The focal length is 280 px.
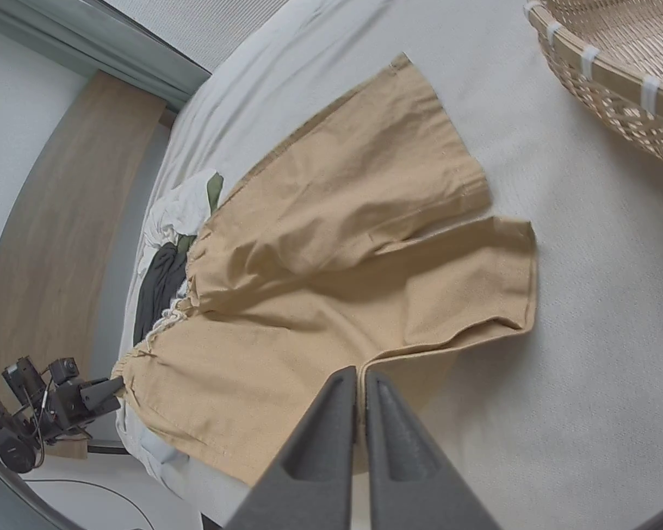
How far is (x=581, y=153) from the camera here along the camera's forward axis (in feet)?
0.469

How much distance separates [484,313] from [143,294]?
0.673 meters

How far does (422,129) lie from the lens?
0.779 ft

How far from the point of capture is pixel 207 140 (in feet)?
2.275

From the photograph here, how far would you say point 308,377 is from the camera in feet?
0.813

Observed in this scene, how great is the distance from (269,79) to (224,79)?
447 mm

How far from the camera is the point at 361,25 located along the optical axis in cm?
37.0

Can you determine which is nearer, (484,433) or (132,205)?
(484,433)

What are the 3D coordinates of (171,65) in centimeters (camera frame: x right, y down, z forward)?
(-75.3, -86.5, 99.0)

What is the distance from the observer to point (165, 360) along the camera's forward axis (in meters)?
0.299

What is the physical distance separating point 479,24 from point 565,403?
1.229ft

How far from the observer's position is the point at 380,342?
21.5 cm

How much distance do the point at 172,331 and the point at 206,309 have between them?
0.059m

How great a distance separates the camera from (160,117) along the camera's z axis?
1.149 meters

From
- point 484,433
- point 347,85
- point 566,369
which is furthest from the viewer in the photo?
point 347,85

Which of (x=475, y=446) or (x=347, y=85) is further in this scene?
(x=347, y=85)

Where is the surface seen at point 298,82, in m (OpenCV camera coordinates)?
(-0.067, -0.330, 0.449)

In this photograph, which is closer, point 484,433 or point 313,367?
point 484,433

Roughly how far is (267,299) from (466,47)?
35.7cm

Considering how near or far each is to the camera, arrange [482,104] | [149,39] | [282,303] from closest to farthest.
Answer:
[482,104], [282,303], [149,39]

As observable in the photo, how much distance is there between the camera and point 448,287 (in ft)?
0.609

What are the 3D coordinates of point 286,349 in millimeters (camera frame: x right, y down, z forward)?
(-44, 84, 276)

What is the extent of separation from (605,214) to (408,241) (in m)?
0.143
